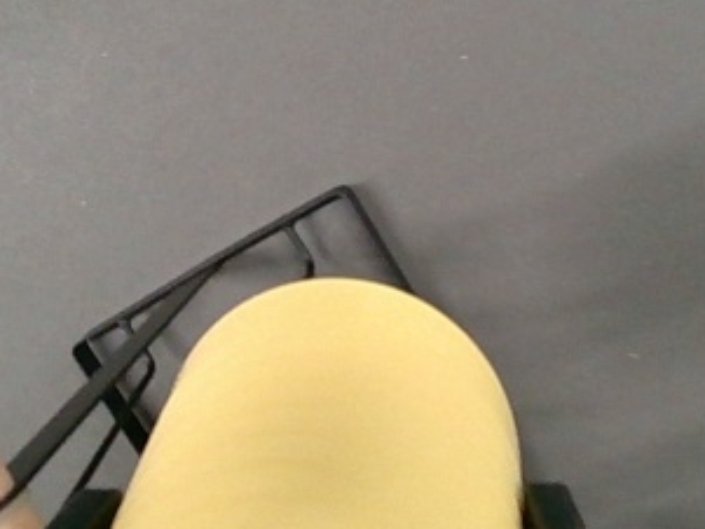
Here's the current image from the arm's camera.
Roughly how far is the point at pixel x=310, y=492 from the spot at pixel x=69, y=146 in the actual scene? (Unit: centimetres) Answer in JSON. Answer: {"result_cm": 27.4}
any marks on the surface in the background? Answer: It has a few tiny pale specks scattered over it.
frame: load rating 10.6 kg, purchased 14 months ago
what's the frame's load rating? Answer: 10.6 kg
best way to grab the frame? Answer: Pinch one of its thin bars
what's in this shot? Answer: A rounded yellow object sits between dark gripper pads in front of a black metal frame on a grey surface, with a bit of a hand at the lower left.
